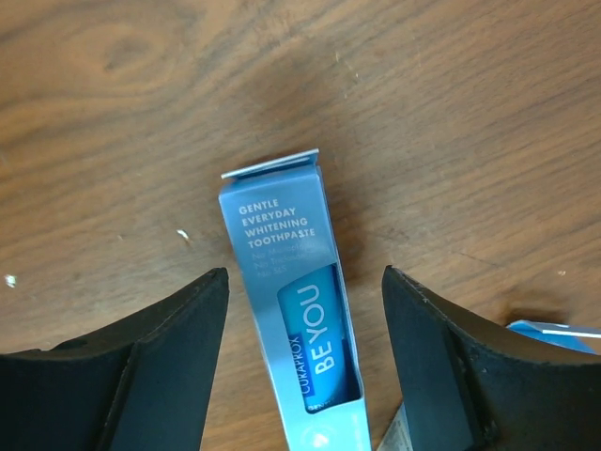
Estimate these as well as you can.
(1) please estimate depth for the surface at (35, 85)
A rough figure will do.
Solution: About 15 cm
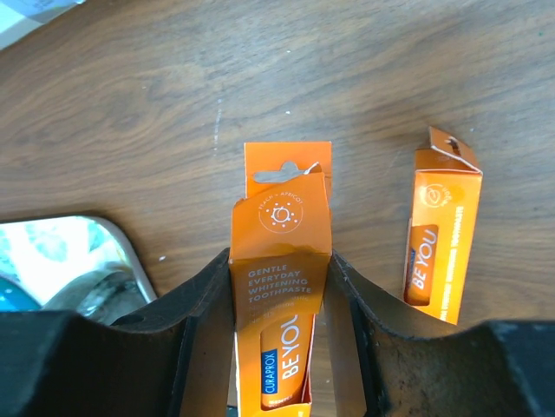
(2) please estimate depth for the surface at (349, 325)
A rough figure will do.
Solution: About 8 cm
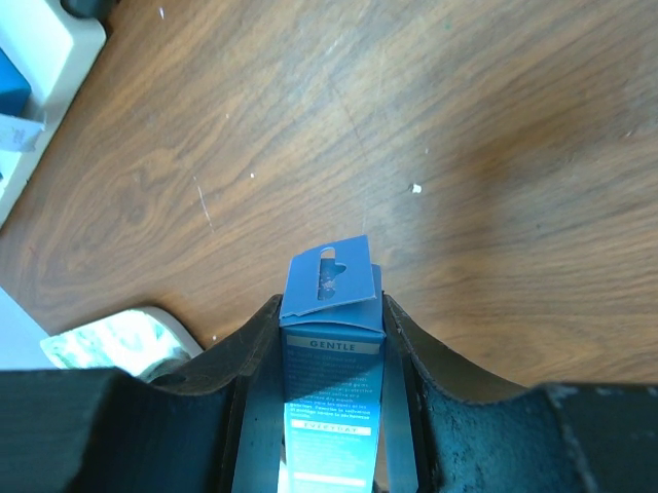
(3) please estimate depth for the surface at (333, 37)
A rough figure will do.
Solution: About 18 cm
